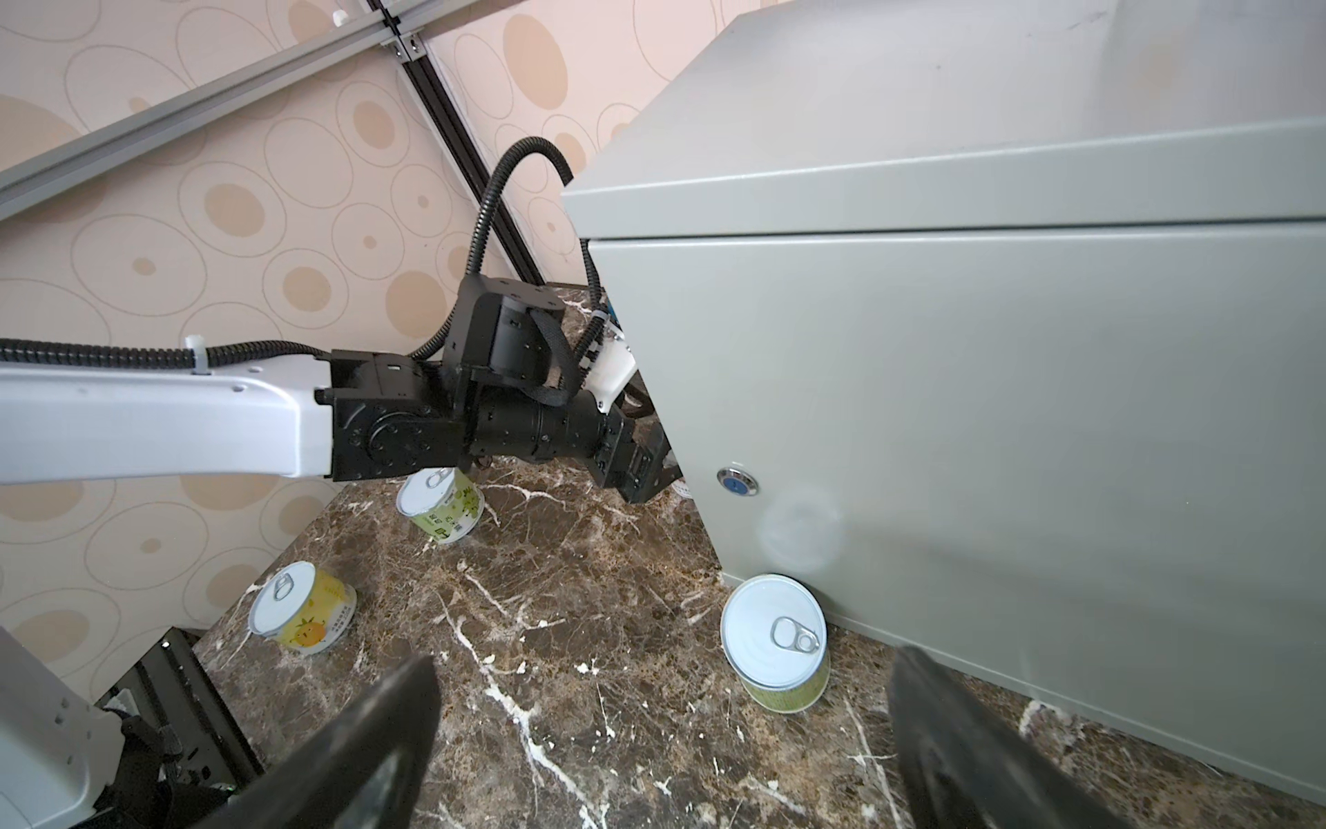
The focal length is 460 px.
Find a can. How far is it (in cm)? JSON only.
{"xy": [775, 631], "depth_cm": 33.4}
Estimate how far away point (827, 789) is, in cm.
31.7
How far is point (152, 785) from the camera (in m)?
0.364
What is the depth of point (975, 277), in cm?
13.7
